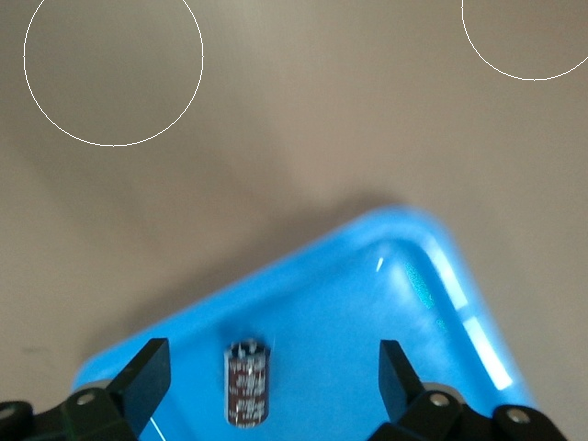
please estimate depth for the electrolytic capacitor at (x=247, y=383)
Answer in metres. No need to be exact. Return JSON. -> {"result_m": 0.22}
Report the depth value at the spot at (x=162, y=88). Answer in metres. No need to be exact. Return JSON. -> {"result_m": 0.23}
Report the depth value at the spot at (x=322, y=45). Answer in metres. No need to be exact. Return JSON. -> {"result_m": 0.22}
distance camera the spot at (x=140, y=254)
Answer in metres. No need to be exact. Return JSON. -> {"result_m": 0.25}
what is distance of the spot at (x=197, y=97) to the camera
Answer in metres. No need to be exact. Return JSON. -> {"result_m": 0.23}
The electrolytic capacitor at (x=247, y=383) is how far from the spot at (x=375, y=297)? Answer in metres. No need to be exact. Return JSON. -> {"result_m": 0.10}
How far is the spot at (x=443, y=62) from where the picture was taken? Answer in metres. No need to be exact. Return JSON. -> {"result_m": 0.22}
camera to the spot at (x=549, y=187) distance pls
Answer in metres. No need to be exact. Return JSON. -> {"result_m": 0.23}
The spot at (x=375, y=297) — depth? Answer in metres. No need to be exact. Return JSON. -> {"result_m": 0.23}
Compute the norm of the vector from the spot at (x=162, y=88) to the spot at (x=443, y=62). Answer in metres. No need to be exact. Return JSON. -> {"result_m": 0.18}
